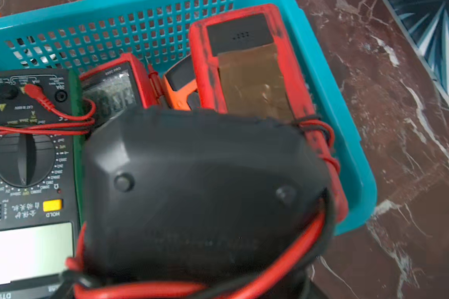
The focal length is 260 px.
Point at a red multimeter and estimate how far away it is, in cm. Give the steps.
Position in the image: (244, 61)
Opposite edges: (196, 80), (296, 58)
Size in the image = √((296 - 196)² + (80 - 58)²) = 102 px
True size ≈ 8.5 cm
Depth = focal length · true size / size in the image = 260 · 8.5 / 102 = 21.7 cm
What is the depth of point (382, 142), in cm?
34.8
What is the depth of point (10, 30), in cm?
25.6
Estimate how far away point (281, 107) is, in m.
0.205
